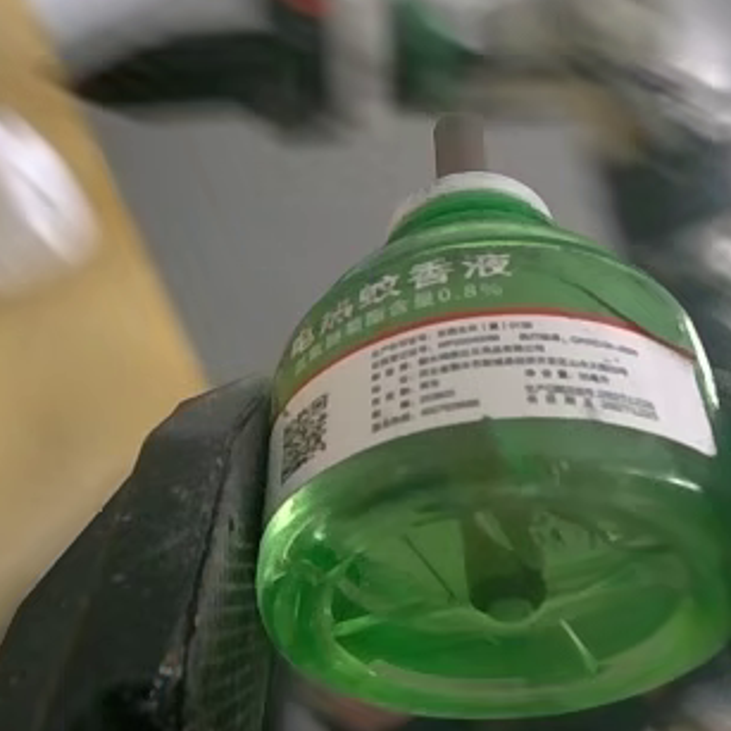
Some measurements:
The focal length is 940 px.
Prompt: how big is the translucent green liquid bottle lengthwise
Measure in m. Tell me briefly.
Response: Around 0.059 m long.

Prompt: How wide should I open the fingers to get around the translucent green liquid bottle (m)? Tell me briefly.
Response: I'd say 0.037 m.

Prompt: How far does the translucent green liquid bottle lie from the point of view of this shot (m)? Tell me briefly.
Response: About 0.072 m.

